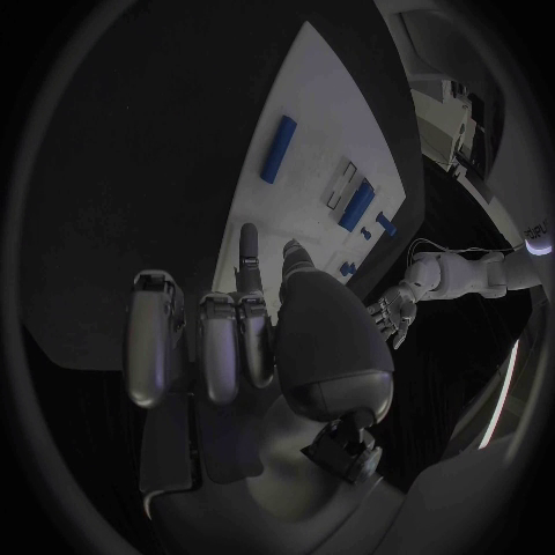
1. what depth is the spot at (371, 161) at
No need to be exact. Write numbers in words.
One hundred eighty-three millimetres.
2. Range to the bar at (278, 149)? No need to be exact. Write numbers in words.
One hundred nineteen millimetres.
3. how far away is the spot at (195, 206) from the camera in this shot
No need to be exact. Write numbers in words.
One hundred thirty-three millimetres.
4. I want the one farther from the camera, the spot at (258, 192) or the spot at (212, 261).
The spot at (212, 261).
